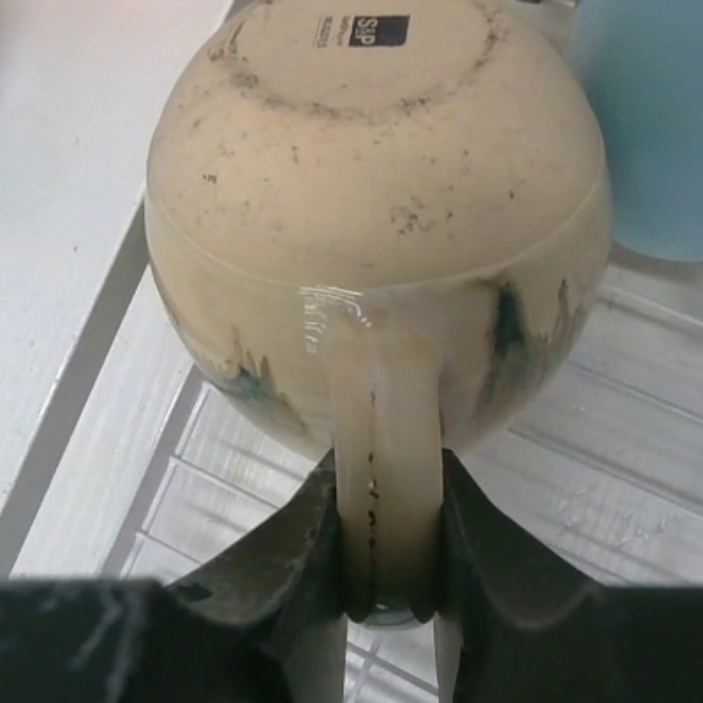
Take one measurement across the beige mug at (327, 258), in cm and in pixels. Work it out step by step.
Real span: about 8.7 cm
Opposite edges: (148, 163), (548, 375)
Span in pixels = sqrt((548 - 148)^2 + (375 - 163)^2) = 453 px
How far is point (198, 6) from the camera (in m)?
0.285
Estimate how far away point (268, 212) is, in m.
0.112
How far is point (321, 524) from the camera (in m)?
0.102
